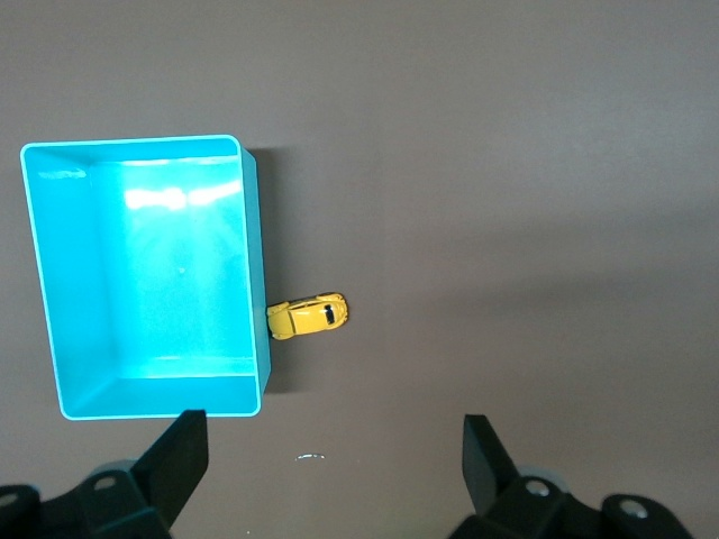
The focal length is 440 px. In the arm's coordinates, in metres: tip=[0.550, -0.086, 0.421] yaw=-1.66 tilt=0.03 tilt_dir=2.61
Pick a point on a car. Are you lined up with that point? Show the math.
Car: pixel (307, 318)
Going straight down, the gripper lands at: (360, 283)
Error right in the image: about -0.069 m
Error up in the image: about -0.040 m
Image right, in the arm's axes = (cos(yaw), sin(yaw)) = (cos(-1.66), sin(-1.66)) = (-0.089, -0.996)
Image up, in the arm's axes = (-sin(yaw), cos(yaw)) = (0.996, -0.089)
Move = error right * image right + error up * image up = -0.069 * (-0.089, -0.996) + (-0.040) * (0.996, -0.089) = (-0.034, 0.072) m
Target = tip + move = (0.550, -0.086) + (-0.034, 0.072) = (0.516, -0.014) m
Distance to move = sqrt((-0.034)^2 + 0.072^2) = 0.080 m
Lined up (within 0.02 m)? 0.080 >= 0.02, so no
